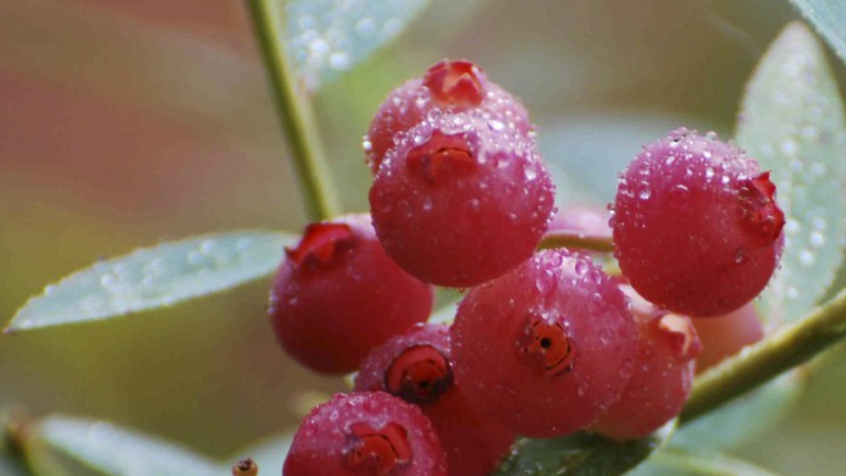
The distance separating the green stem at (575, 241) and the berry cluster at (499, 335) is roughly 0.6 inches.
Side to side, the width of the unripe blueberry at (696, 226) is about 0.4 inches.
